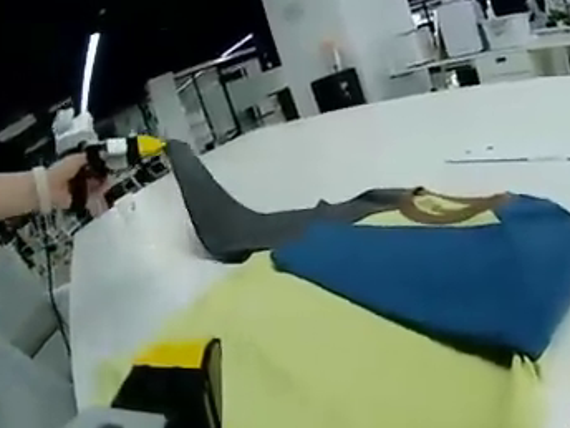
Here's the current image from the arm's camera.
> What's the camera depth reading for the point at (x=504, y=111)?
57.3 cm
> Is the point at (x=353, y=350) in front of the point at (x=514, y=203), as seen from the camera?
Yep
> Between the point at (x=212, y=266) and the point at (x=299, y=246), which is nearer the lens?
The point at (x=299, y=246)
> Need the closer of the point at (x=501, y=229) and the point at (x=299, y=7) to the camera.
The point at (x=501, y=229)
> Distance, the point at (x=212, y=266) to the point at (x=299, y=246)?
13.8 cm
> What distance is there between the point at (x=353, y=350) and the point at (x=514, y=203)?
20.5 cm
